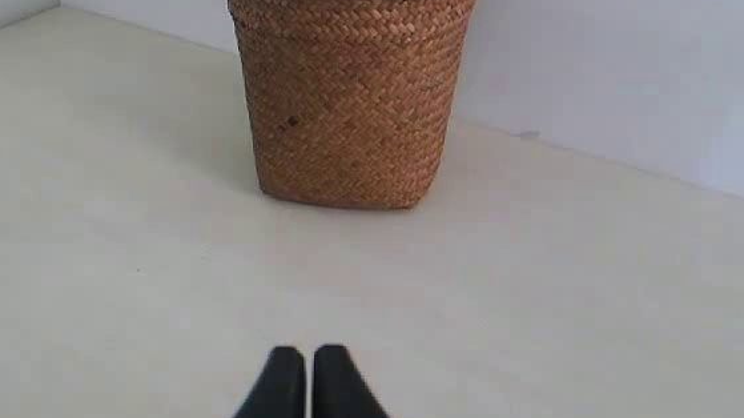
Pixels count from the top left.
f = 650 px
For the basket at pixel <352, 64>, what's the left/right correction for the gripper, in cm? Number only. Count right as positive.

+3.5

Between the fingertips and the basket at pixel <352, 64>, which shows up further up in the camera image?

the basket at pixel <352, 64>

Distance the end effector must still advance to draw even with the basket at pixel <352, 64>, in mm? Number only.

441

